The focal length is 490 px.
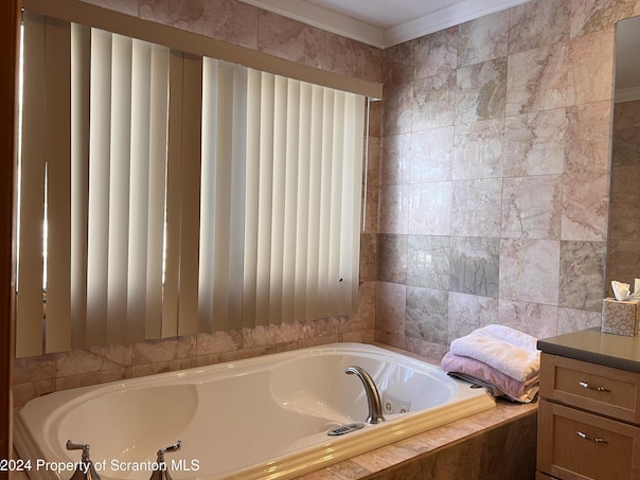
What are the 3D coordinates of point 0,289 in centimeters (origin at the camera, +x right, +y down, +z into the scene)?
(-30, 5, 47)

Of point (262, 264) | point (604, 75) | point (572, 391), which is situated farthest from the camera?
point (262, 264)

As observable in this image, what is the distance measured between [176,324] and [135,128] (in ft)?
2.98

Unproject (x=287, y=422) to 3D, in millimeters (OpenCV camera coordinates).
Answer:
(-163, 918, 2461)

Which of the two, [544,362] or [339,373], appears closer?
[544,362]

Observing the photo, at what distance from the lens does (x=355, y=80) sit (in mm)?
2822

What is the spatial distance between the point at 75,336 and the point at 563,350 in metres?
1.88

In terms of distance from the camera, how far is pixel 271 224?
2.59m

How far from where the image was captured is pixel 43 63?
190cm

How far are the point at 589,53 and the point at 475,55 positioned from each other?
61 cm

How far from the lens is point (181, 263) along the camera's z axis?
228cm

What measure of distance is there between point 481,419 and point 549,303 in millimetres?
718

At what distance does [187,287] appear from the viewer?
2298 mm

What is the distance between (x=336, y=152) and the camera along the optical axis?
2.89m

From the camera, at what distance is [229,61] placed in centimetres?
231

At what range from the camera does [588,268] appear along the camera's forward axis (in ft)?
7.14

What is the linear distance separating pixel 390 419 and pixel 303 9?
7.07ft

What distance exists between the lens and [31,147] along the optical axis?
6.16 feet

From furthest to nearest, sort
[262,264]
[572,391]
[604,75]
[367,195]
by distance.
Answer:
[367,195] → [262,264] → [604,75] → [572,391]

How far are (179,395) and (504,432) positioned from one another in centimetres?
138

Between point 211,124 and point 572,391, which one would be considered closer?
point 572,391

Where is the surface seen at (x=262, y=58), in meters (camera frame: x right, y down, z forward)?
(-0.29, -0.91, 2.42)

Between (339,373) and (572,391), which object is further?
(339,373)
